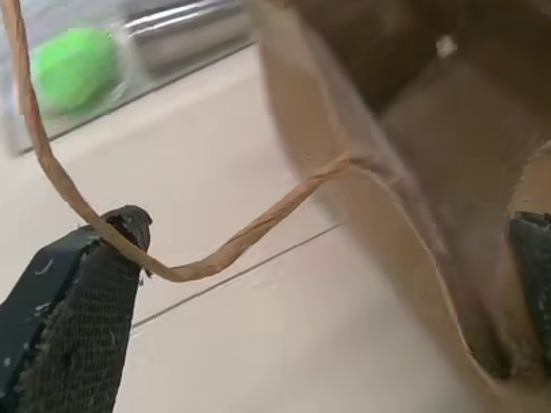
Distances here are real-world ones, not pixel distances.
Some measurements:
the spot at (354,6) to the spot at (85,57) dist: 24 cm
the spot at (138,236) depth (from camera): 9 cm
the spot at (428,60) depth value: 29 cm
far object the spot at (536,266) vs the spot at (354,6): the spot at (354,6)
d(the spot at (138,236), the spot at (536,266)): 7 cm
the spot at (446,67) distance to camera: 29 cm
the spot at (85,57) depth (from camera): 40 cm
the spot at (293,247) camera distance: 26 cm
